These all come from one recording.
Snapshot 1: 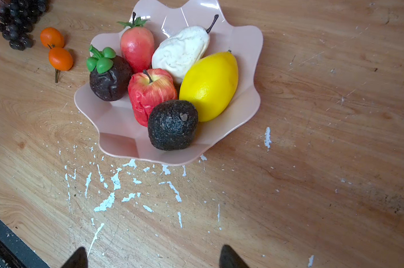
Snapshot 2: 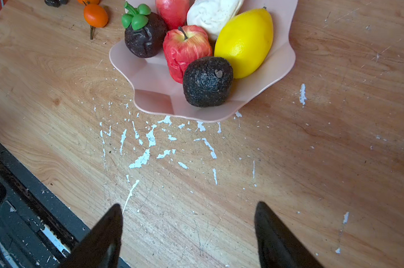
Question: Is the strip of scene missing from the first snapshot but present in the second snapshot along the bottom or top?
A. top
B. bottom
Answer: B

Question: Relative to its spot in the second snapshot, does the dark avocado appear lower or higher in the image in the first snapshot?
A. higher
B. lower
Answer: B

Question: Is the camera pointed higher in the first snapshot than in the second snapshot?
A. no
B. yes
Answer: B

